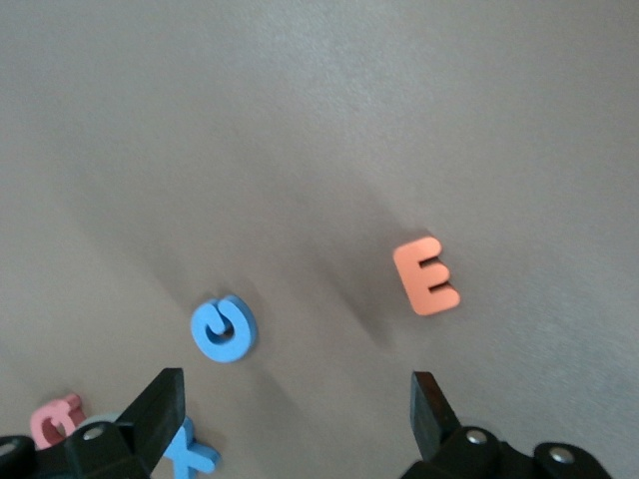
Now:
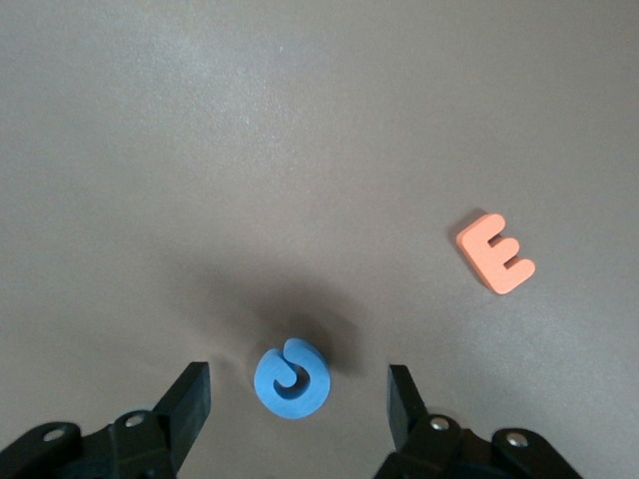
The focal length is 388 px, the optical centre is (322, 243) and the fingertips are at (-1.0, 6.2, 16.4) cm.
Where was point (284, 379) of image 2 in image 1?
[214, 327]
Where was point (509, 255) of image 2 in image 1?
[437, 281]
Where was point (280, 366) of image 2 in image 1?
[213, 315]
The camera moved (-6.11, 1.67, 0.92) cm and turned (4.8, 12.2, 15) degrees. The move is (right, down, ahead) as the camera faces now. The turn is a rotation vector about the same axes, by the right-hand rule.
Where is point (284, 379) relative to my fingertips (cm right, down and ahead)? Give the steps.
Same point in image 1: (214, 327)
Lens distortion: small
With the camera's turn undone = (214, 327) rotated by (-4.8, -12.2, -15) degrees = (148, 410)
Parallax in x = 148 − 284 = -136 px
Pixels from centre = 148 − 322 = -174 px
Depth = (focal length × move right − pixels from centre × move ahead) ÷ parallax = (388 × (-6.11) − (-174) × 0.92) ÷ (-136) = (-2370.68 − (-160.08)) ÷ (-136) = -2210.6 ÷ (-136) = 16.3 cm
Right of the camera = (x − centre x) × depth ÷ focal length = (284 − 322) × 16.3 ÷ 388 = -1.6 cm
Down from the camera = (y − centre y) × depth ÷ focal length = (379 − 243) × 16.3 ÷ 388 = 5.7 cm
From the fingertips = (right, down, depth) − fingertips = (-1.6, 5.7, 16.3) − (-1.0, 6.2, 16.4) = (-0.6, -0.5, -0.1) cm
Between the fingers? yes
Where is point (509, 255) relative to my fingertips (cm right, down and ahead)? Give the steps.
Same point in image 1: (437, 281)
Lens distortion: small
With the camera's turn undone = (437, 281) rotated by (-4.8, -12.2, -15) degrees = (362, 292)
Parallax in x = 362 − 509 = -147 px
Pixels from centre = 362 − 322 = 40 px
Depth = (focal length × move right − pixels from centre × move ahead) ÷ parallax = (388 × (-6.11) − 40 × 0.92) ÷ (-147) = (-2370.68 − 36.8) ÷ (-147) = -2407.48 ÷ (-147) = 16.4 cm
Right of the camera = (x − centre x) × depth ÷ focal length = (509 − 322) × 16.4 ÷ 388 = 7.9 cm
Down from the camera = (y − centre y) × depth ÷ focal length = (255 − 243) × 16.4 ÷ 388 = 0.5 cm
From the fingertips = (right, down, depth) − fingertips = (7.9, 0.5, 16.4) − (-1.0, 6.2, 16.4) = (8.9, -5.7, 0.0) cm
Between the fingers? no
